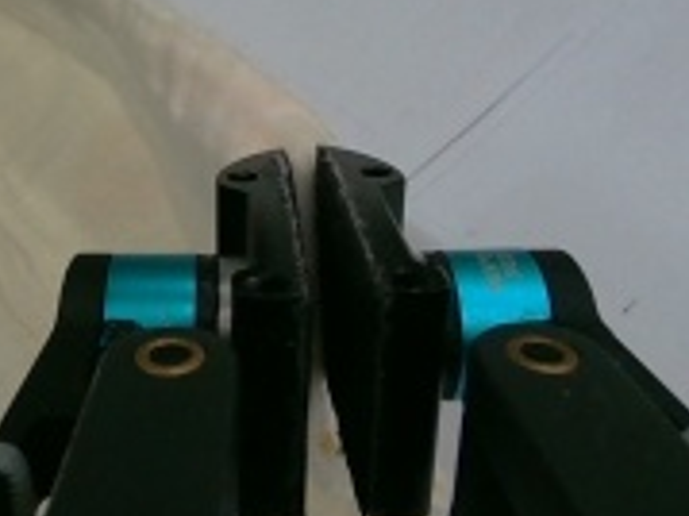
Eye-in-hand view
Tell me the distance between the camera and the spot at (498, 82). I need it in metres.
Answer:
0.229 m.
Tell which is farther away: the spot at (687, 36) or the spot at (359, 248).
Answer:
The spot at (687, 36).
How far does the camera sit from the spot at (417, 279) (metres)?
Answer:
0.082 m.
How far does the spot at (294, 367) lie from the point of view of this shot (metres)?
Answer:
0.080 m.
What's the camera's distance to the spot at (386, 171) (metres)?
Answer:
0.108 m.
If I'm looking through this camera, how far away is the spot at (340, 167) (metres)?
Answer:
0.108 m.
